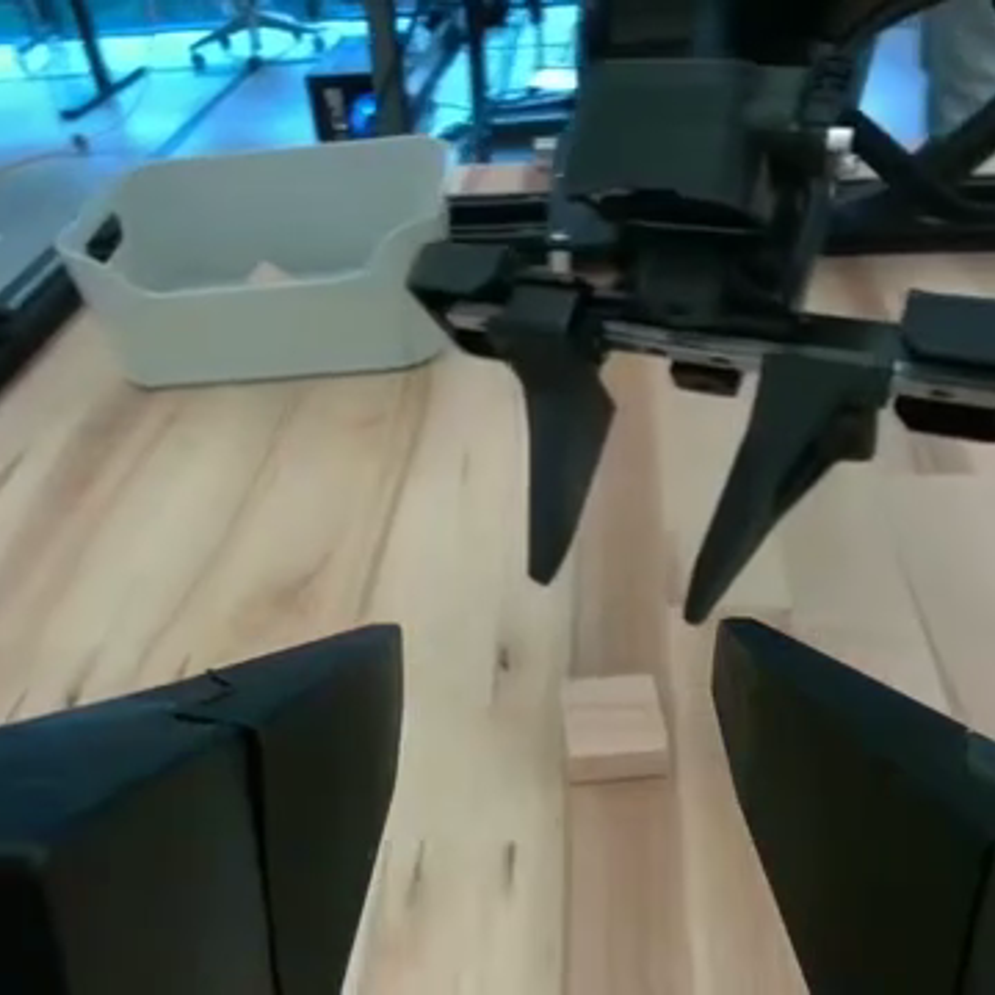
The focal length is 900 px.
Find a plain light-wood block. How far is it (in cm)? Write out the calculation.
Pixel: (614, 728)
Edge pixels: (564, 731), (664, 724)
Size in pixels = √((664 - 564)² + (731 - 724)²) = 100 px
Physical size ≈ 3.1 cm
Depth = focal length × physical size / size in pixels = 900 × 3.1 / 100 = 27.9 cm
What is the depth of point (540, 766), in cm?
28.5
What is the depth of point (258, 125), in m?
3.298
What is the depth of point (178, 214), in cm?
54.3
